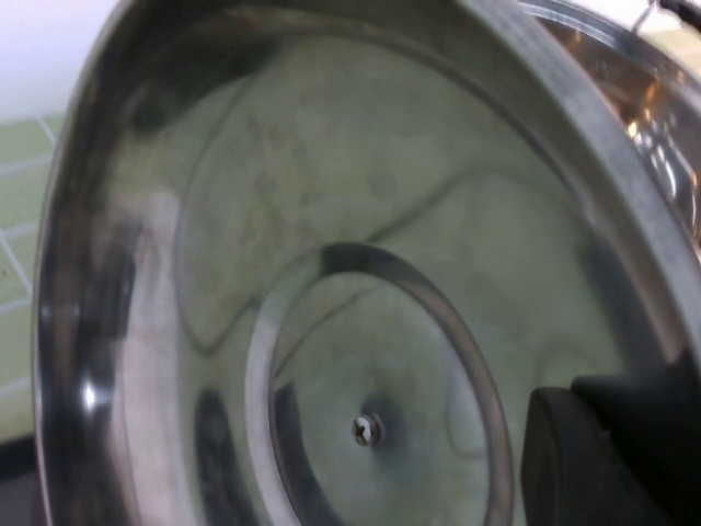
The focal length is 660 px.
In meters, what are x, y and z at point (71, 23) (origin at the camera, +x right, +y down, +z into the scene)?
(-0.157, -0.142, 0.382)

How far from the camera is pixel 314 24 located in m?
0.16

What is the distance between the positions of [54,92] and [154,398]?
0.26 m

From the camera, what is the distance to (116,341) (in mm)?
241

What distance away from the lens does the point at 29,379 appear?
32.9cm

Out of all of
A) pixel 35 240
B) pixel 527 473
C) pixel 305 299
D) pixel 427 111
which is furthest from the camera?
pixel 35 240

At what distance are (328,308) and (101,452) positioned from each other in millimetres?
102

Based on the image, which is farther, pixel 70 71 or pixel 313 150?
pixel 70 71

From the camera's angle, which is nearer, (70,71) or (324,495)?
(324,495)

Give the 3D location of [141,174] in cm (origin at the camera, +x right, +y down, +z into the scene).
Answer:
(-6.7, -3.2, 21.7)

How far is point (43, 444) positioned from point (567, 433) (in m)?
0.20

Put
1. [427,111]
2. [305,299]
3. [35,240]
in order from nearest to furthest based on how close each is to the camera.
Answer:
[427,111] → [305,299] → [35,240]

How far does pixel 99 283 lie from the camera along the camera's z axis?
234mm

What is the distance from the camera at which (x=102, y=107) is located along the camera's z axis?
0.652ft

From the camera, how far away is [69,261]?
9.00 inches

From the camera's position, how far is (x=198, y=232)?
0.23 m

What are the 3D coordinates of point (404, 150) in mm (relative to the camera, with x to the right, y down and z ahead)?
(15, -31, 167)

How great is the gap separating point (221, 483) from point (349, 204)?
11.1 cm

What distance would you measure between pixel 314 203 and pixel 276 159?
0.058 ft

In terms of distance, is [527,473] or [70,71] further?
[70,71]

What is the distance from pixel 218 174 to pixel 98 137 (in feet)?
0.12

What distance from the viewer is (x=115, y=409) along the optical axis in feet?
0.79

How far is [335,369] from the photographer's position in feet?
0.68
